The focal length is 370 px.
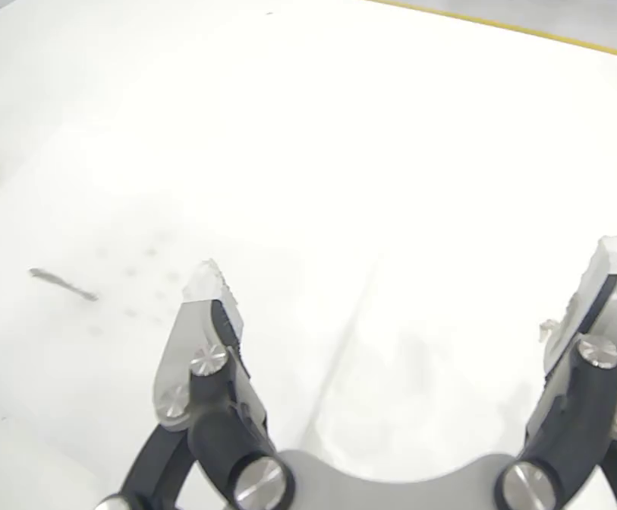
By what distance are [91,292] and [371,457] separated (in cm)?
19.3

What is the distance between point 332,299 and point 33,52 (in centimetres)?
46.1

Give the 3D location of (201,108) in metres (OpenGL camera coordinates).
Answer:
(-0.094, 0.132, -0.335)

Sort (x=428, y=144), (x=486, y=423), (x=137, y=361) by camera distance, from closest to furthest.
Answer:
(x=486, y=423) → (x=137, y=361) → (x=428, y=144)

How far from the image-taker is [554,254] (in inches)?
8.22

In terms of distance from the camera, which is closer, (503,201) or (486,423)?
(486,423)

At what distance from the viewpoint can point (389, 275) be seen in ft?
0.726

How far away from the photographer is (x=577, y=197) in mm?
225

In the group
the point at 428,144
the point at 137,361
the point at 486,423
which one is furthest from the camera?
the point at 428,144

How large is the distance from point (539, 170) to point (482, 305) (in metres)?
0.123

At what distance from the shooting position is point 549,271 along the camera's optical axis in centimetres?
20.4

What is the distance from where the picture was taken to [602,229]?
21.3 cm

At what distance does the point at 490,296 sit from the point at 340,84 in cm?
23.3

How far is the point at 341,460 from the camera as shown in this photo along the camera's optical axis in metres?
0.174

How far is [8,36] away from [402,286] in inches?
22.10

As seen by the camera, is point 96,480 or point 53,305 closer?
point 96,480

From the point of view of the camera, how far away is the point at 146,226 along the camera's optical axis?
10.61 inches

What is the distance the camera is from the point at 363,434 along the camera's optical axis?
0.180m

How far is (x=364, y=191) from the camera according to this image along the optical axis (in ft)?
0.850

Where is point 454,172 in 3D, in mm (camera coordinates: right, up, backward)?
(108, 63, -254)

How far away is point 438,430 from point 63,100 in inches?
16.66

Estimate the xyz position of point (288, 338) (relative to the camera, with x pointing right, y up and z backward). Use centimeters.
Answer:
(-1.1, -4.5, -21.2)
